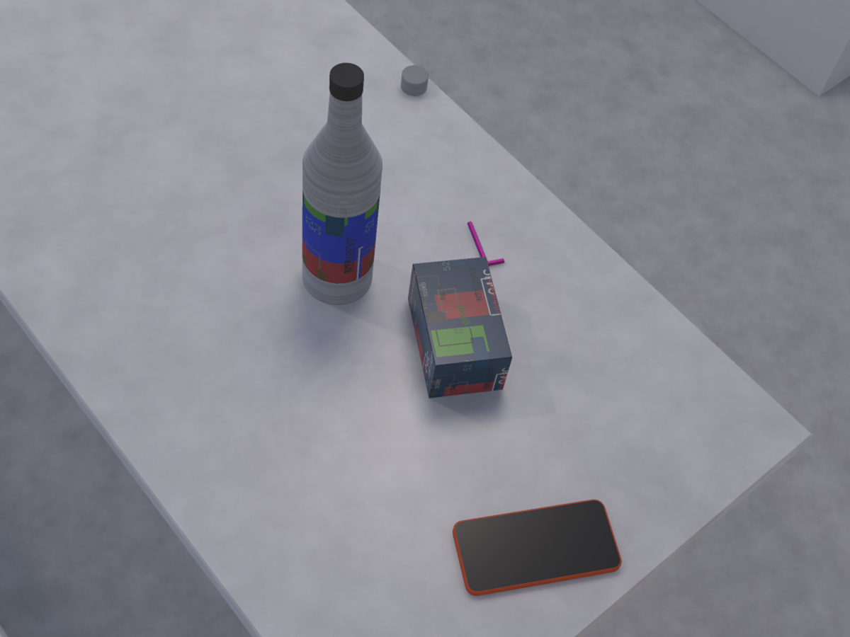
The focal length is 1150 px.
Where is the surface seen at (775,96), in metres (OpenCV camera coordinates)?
(0.784, -0.496, 2.571)

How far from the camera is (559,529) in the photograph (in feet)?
3.602

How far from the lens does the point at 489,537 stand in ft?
3.565

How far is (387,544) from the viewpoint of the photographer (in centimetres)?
108.2

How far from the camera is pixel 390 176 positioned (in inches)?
52.38

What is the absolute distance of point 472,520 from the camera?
1.095 metres

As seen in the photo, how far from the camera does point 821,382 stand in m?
2.160

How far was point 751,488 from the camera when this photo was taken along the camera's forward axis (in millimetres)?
1159

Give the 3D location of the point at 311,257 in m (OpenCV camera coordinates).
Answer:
(-0.116, -0.062, 1.174)

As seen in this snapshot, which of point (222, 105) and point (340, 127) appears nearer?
point (340, 127)

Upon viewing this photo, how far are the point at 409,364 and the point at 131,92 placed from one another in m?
0.490

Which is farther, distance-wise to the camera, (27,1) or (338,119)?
(27,1)

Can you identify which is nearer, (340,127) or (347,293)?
(340,127)

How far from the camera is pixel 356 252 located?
3.788ft

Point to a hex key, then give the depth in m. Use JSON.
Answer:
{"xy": [479, 245], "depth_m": 1.280}

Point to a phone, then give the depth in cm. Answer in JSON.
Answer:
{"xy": [535, 547], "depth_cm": 108.5}

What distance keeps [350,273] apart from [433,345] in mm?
122

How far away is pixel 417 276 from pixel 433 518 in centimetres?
24.7

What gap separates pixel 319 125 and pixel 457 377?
39.4 cm
